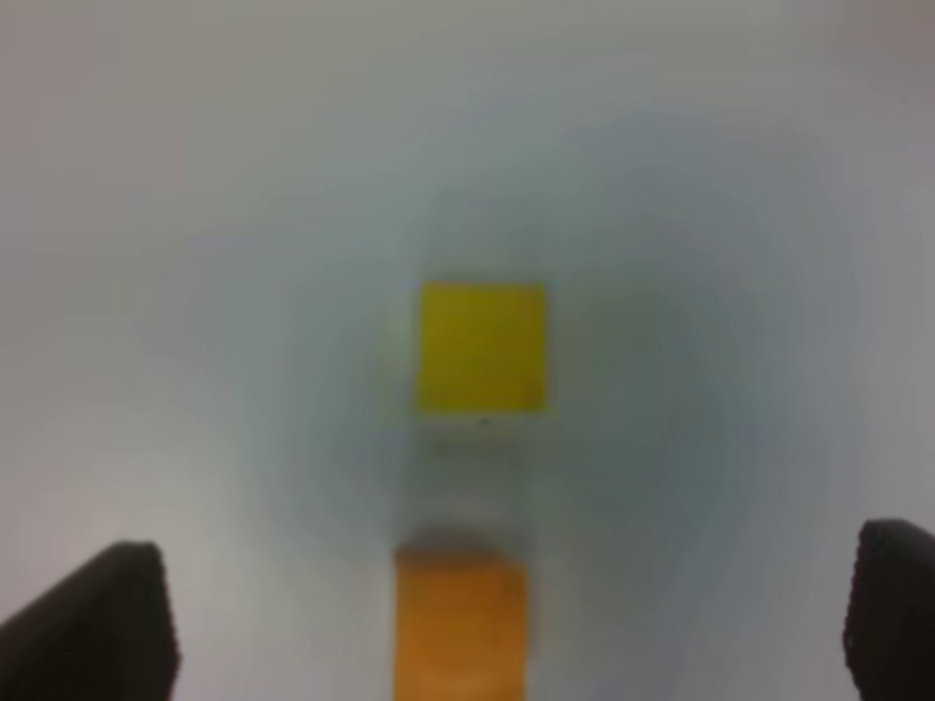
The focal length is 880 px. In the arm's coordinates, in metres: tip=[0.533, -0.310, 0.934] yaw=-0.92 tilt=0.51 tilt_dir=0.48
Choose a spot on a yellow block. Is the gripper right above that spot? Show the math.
Yellow block: at (482, 343)
Where the gripper would land: (424, 504)
Error right in the image ~ 0.015 m
Error up in the image ~ 0.051 m
Image right, in the arm's axes = (cos(yaw), sin(yaw)) = (cos(-0.92), sin(-0.92)) = (0.606, -0.796)
Image up, in the arm's axes = (-sin(yaw), cos(yaw)) = (0.796, 0.606)
Move = error right * image right + error up * image up = 0.015 * (0.606, -0.796) + 0.051 * (0.796, 0.606) = (0.050, 0.019) m
New position = tip + move = (0.533, -0.310) + (0.050, 0.019) = (0.583, -0.291) m
Length of the move = sqrt(0.050**2 + 0.019**2) = 0.053 m
Lined up (within 0.02 m)? 0.053 >= 0.02, so no
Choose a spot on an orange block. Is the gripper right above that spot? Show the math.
Orange block: at (462, 605)
Where the gripper would land: (424, 504)
Error right in the image ~ 0.009 m
Error up in the image ~ -0.027 m
Image right, in the arm's axes = (cos(yaw), sin(yaw)) = (cos(-0.92), sin(-0.92)) = (0.606, -0.796)
Image up, in the arm's axes = (-sin(yaw), cos(yaw)) = (0.796, 0.606)
Move = error right * image right + error up * image up = 0.009 * (0.606, -0.796) + (-0.027) * (0.796, 0.606) = (-0.016, -0.024) m
New position = tip + move = (0.533, -0.310) + (-0.016, -0.024) = (0.517, -0.334) m
Length of the move = sqrt((-0.016)**2 + (-0.024)**2) = 0.029 m
Lined up (within 0.02 m)? 0.029 >= 0.02, so no
